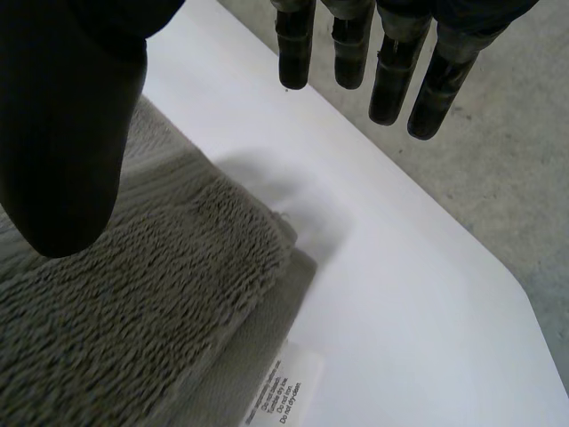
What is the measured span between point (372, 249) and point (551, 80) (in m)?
0.353

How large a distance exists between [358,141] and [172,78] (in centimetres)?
27.3

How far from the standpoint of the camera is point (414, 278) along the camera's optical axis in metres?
0.271

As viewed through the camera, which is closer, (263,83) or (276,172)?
(276,172)

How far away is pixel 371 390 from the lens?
158mm

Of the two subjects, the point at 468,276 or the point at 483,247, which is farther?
the point at 483,247

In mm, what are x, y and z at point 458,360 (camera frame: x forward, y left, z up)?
(226, -115, -98)

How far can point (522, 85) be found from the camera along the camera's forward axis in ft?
1.414

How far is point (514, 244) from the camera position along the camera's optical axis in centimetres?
49.2

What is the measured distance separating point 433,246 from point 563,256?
25.8 centimetres

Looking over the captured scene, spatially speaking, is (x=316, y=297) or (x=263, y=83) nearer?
(x=316, y=297)

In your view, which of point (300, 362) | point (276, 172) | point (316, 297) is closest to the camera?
point (300, 362)

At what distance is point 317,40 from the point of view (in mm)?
509

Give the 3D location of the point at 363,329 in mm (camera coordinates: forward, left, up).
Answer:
(185, -43, -63)

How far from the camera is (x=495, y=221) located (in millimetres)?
493

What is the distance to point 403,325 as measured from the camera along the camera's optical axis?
21.2 centimetres

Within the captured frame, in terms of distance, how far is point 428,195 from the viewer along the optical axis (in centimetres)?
50.1

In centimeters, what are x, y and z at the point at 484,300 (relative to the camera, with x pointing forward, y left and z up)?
(34.4, -20.1, -8.9)

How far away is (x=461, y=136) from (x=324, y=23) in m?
0.250

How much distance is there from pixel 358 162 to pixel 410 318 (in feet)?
0.758

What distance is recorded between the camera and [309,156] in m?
0.346

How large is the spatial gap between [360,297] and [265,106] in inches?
9.50

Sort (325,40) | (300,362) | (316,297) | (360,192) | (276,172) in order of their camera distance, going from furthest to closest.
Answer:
1. (325,40)
2. (360,192)
3. (276,172)
4. (316,297)
5. (300,362)
